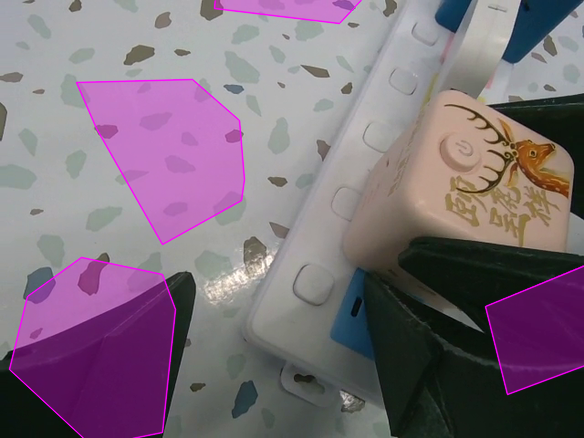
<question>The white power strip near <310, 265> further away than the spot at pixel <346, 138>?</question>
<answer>No</answer>
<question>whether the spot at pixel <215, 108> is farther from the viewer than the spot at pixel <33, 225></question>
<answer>Yes</answer>
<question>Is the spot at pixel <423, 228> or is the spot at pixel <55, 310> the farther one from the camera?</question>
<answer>The spot at pixel <55, 310></answer>
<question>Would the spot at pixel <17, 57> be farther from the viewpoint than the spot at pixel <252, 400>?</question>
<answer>Yes</answer>
